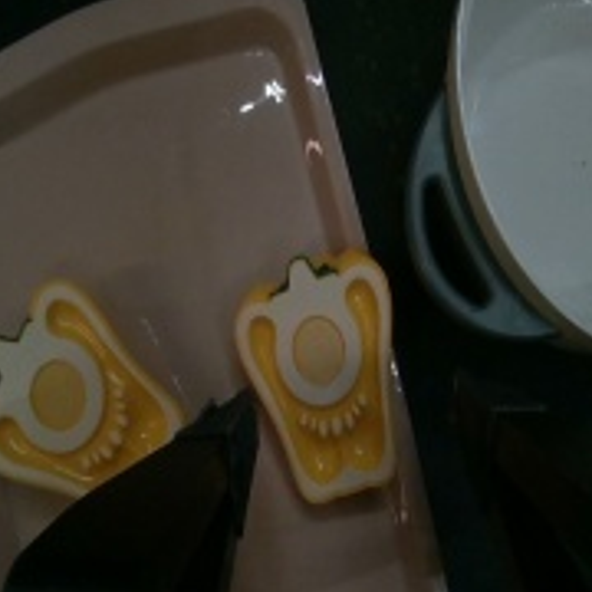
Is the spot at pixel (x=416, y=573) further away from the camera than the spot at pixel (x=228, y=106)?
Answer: nope
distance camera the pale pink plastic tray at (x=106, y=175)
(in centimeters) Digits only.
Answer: 19.1
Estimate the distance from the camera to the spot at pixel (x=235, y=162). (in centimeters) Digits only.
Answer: 19.0
